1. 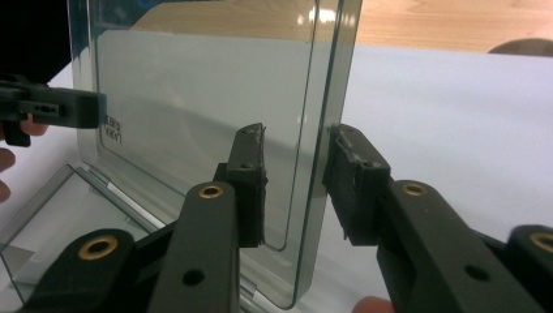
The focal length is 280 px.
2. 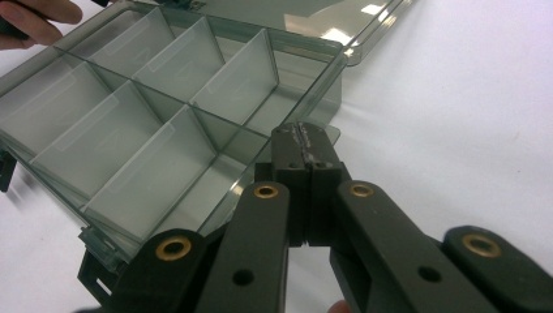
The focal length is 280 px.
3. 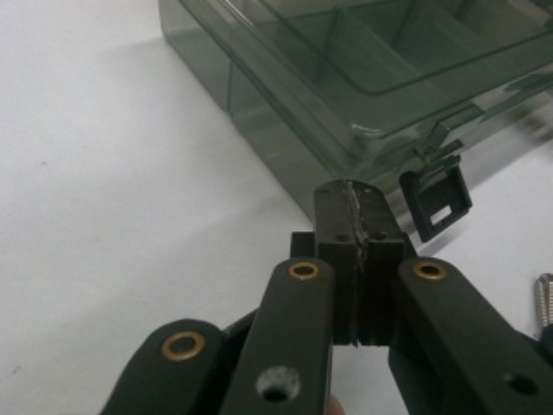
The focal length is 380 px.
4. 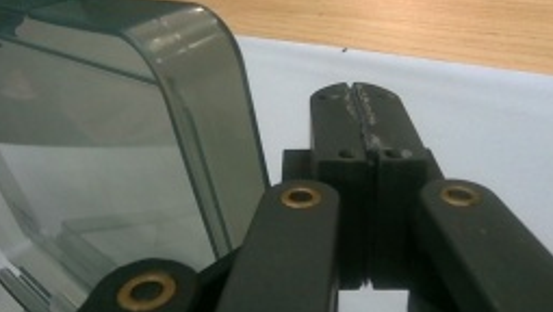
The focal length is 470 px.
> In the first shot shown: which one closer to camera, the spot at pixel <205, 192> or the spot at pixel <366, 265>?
The spot at pixel <205, 192>.
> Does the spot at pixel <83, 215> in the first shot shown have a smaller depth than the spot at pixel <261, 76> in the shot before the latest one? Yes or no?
No.
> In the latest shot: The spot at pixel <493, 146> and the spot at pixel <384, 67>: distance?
3 inches.
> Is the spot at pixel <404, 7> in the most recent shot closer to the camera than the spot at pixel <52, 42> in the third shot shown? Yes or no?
No.
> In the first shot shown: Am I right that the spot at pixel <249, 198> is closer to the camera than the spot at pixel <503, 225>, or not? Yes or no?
Yes.
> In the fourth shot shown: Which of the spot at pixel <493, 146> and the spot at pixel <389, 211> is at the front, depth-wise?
The spot at pixel <389, 211>.
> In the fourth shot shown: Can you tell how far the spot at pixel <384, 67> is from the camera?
10 inches.
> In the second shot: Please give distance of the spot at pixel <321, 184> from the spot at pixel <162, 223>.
4 inches.
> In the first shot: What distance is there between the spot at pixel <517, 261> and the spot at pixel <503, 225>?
3 inches.
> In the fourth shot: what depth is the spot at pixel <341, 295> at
8 inches.
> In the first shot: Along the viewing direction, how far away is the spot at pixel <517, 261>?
2 inches.
